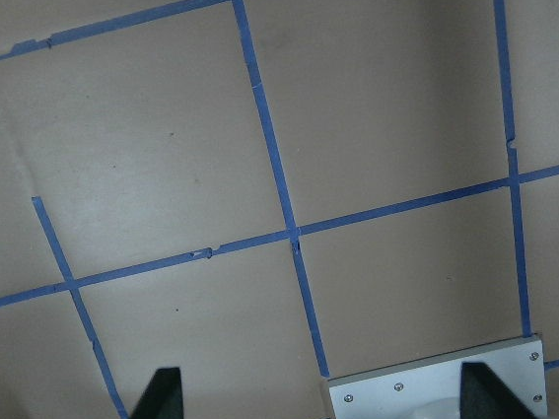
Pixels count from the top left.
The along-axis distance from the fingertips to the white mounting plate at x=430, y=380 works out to 35.8 cm.
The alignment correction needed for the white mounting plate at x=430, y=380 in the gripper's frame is 15.8 cm to the right and 18.2 cm down.
